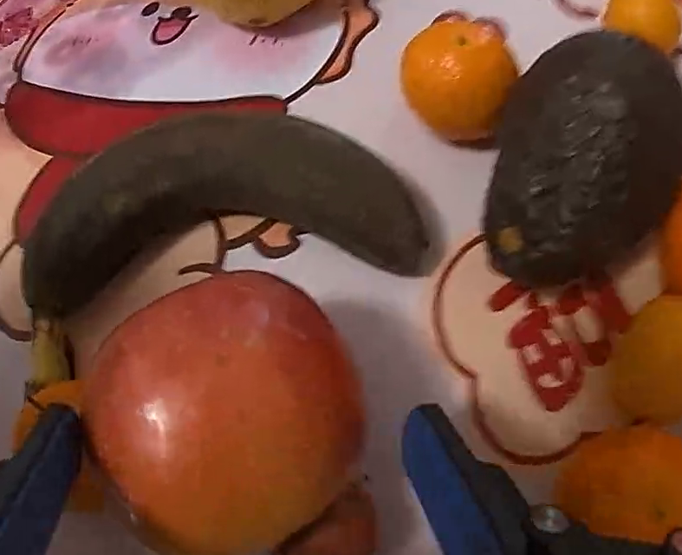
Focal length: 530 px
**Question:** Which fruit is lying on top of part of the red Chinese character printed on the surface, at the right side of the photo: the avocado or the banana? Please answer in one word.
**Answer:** Avocado

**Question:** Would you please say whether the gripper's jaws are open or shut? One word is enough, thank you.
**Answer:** Open

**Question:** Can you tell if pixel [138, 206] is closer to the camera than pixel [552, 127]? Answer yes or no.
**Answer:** no

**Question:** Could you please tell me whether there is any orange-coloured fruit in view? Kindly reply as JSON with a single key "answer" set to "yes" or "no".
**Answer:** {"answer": "yes"}

